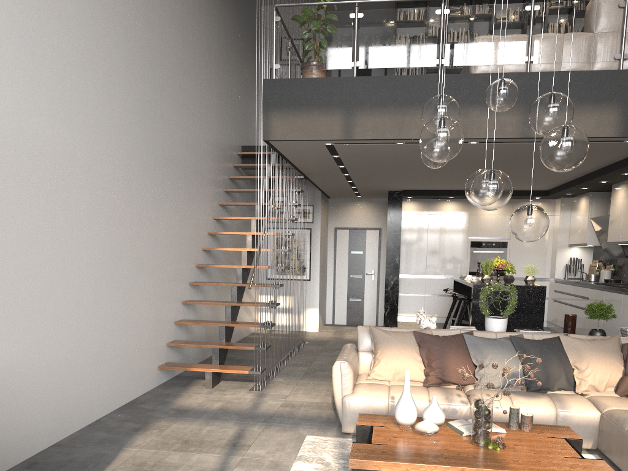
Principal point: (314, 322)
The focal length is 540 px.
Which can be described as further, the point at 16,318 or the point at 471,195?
the point at 16,318

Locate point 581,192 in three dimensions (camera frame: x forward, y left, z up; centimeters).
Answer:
(850, -424, 207)

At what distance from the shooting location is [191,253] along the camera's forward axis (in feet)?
22.5

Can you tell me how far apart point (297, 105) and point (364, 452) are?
376cm

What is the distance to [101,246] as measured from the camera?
4735mm

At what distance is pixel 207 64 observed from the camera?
283 inches

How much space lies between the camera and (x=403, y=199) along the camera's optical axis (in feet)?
32.7

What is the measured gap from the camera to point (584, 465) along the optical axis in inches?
119

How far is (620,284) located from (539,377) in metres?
3.98

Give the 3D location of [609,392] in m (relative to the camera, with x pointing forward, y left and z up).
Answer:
(4.54, -2.50, -0.59)

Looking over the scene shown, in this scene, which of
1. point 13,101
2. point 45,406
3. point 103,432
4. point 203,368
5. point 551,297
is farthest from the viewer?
point 551,297

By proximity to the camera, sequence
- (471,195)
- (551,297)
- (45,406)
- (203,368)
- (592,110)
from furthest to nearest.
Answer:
(551,297) > (203,368) > (592,110) > (45,406) > (471,195)

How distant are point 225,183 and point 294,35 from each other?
3066 millimetres

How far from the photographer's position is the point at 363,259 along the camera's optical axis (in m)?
11.3

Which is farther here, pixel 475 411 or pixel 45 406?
pixel 45 406

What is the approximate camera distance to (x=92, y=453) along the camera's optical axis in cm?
399

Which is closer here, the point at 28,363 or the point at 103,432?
the point at 28,363

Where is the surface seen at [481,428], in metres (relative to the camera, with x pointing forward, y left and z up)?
(3.26, -1.02, -0.64)

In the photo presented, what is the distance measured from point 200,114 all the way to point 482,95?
3639 millimetres

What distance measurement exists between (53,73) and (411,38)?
3292 millimetres

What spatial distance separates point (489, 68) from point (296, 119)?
1.94 metres

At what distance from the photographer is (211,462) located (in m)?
3.87

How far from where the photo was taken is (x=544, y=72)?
199 inches
